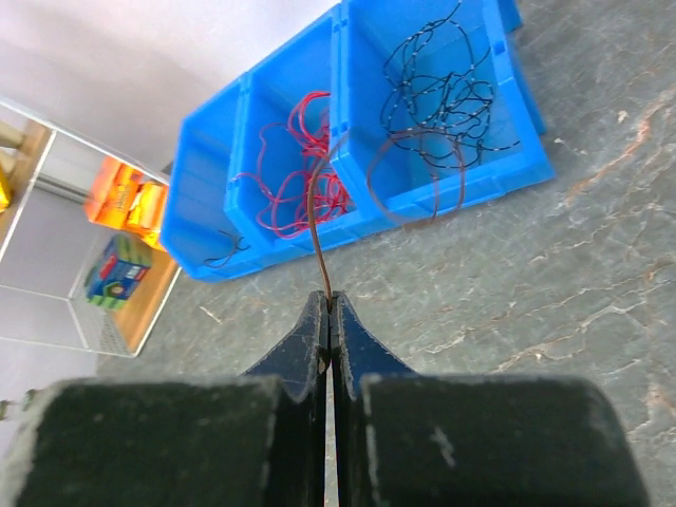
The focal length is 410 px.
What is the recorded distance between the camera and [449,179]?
1.149ft

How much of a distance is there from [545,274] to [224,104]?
1.505 feet

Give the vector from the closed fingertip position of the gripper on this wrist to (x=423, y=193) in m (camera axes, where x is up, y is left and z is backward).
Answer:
(0.071, -0.079, -0.215)

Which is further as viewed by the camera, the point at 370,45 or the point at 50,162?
the point at 50,162

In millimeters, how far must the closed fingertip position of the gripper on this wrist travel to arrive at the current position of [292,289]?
369

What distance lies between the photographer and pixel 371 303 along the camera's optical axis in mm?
432

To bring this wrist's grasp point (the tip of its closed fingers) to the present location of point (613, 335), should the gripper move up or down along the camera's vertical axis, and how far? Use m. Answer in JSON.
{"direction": "down", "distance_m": 0.040}

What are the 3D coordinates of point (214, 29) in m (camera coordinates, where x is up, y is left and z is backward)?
(0.363, 0.196, -0.661)

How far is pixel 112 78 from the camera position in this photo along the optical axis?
72.1 cm

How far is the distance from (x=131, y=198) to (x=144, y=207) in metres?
0.02

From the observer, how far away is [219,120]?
59.7 cm

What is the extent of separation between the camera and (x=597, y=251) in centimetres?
31.3

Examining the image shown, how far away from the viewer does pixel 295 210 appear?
51.6 centimetres

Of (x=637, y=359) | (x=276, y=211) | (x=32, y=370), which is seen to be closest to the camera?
(x=637, y=359)

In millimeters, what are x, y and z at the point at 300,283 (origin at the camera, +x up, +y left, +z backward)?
(-36, 44, -509)

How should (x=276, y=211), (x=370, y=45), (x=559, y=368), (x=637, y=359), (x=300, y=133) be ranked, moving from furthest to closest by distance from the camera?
(x=300, y=133) > (x=276, y=211) > (x=370, y=45) > (x=559, y=368) > (x=637, y=359)

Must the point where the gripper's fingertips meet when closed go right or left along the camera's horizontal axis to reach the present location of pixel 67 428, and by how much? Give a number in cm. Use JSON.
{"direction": "left", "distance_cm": 1.9}

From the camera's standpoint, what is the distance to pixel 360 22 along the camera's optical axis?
436 mm

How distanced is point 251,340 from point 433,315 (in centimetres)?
25.5

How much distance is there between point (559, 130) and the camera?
1.182 feet

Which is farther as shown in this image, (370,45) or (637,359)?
(370,45)

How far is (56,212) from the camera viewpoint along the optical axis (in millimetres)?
909

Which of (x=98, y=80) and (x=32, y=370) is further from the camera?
(x=32, y=370)

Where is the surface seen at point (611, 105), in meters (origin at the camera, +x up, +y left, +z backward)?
(0.124, -0.229, -0.339)

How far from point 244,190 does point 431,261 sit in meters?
0.22

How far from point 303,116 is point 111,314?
0.55 m

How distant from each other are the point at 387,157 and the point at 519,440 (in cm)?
39.5
